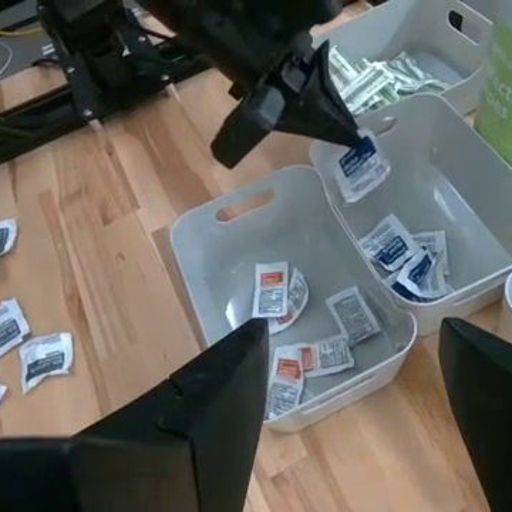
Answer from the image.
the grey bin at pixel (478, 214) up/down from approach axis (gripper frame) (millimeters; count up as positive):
-63
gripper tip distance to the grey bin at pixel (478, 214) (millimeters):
366
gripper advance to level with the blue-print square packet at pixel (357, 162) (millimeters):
288
